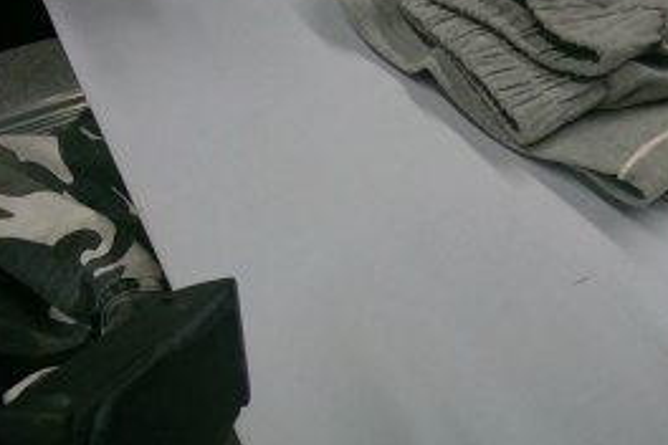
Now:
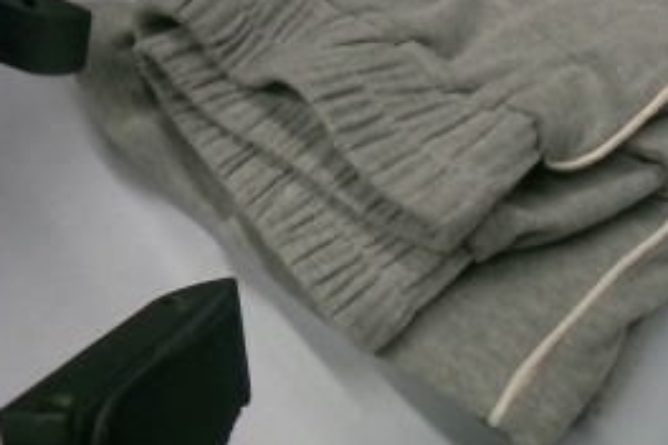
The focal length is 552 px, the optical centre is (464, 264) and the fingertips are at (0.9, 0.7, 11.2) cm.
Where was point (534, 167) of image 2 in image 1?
[657, 43]
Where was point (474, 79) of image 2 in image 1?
out of view
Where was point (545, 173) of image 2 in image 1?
[659, 54]
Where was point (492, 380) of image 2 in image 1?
[618, 157]
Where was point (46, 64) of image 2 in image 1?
out of view
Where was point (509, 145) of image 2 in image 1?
[647, 22]
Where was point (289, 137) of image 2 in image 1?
[486, 6]
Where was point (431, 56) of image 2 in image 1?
out of view
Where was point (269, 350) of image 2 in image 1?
[441, 145]
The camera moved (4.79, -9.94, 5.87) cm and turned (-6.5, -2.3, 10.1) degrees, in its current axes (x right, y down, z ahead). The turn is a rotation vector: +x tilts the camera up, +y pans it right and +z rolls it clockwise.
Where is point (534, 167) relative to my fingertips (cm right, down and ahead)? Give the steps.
In image 1: (657, 43)
Lens distortion: small
With the camera's turn undone = (657, 43) rotated by (6.5, 2.3, -10.1) degrees = (643, -73)
Disparity in y = -73 - 167 = -240 px
Pixels from centre = -73 - 264 = -337 px
Depth = (focal length * move down - pixels from centre * move ahead) / disparity = (552 * (-9.94) - (-337) * 5.87) / (-240) = (-5486.88 - (-1978.19)) / (-240) = -3508.69 / (-240) = 14.6 cm
Right of the camera = (x - centre x) * depth / focal length = (534 - 464) * 14.6 / 552 = 1.9 cm
Down from the camera = (y - centre y) * depth / focal length = (167 - 264) * 14.6 / 552 = -2.6 cm
From the fingertips = (right, down, depth) - fingertips = (1.9, -2.6, 14.6) - (0.9, 0.7, 11.2) = (1.0, -3.3, 3.4) cm
If I closed now, would that point be between the fingertips? no
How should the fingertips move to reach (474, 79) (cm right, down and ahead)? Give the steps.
In image 1: out of view, so can't triangulate
Depth: about 17.1 cm
Right of the camera = (x - centre x) * depth / focal length = (474 - 464) * 17.1 / 552 = 0.3 cm
Down from the camera = (y - centre y) * depth / focal length = (79 - 264) * 17.1 / 552 = -5.7 cm
From the fingertips = (right, down, depth) - fingertips = (0.3, -5.7, 17.1) - (0.9, 0.7, 11.2) = (-0.6, -6.4, 5.9) cm
If I closed now, would that point be between the fingertips? no
